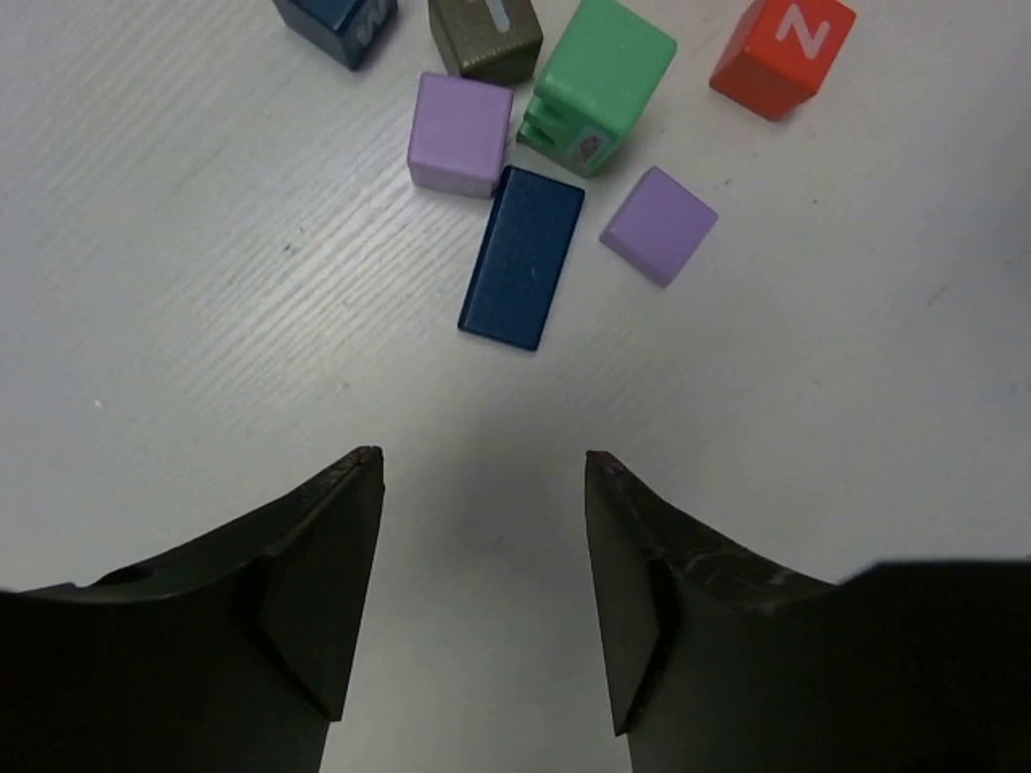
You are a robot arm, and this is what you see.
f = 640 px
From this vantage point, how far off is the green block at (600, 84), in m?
0.17 metres.
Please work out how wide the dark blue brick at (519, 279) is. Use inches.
1 inch.
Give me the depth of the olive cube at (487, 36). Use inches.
8 inches.
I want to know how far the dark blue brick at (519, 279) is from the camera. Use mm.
221 millimetres.
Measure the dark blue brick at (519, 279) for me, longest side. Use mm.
58 millimetres.
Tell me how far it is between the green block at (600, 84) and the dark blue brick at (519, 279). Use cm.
7 centimetres.
